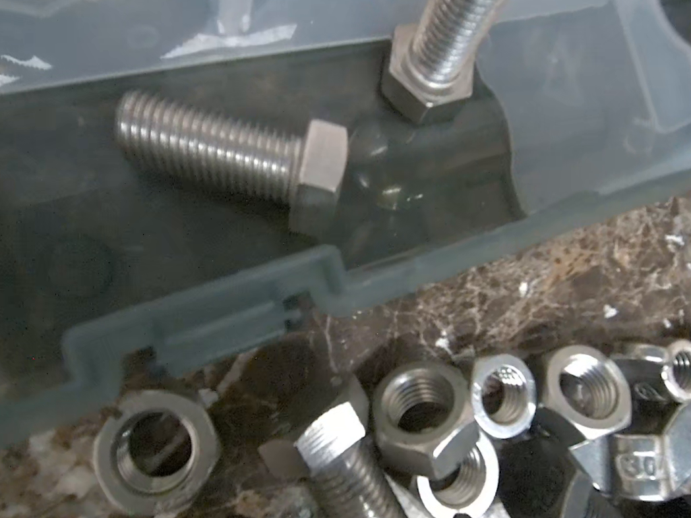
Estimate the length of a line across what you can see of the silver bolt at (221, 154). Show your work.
Physical size ≈ 4.9 cm
Edges: (115, 129), (340, 183)
Size in the image = √((340 − 115)² + (183 − 129)²) = 231 px
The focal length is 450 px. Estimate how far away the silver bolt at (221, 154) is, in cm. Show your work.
Distance from the camera = focal length × physical size ÷ size in the image = 450 × 4.9 ÷ 231 = 9.5 cm
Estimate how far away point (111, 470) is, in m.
0.09
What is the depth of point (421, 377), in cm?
11.3
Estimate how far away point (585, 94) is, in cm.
10.4
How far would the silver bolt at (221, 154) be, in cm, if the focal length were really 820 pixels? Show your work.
Distance from the camera = focal length × physical size ÷ size in the image = 820 × 4.9 ÷ 231 = 17.4 cm
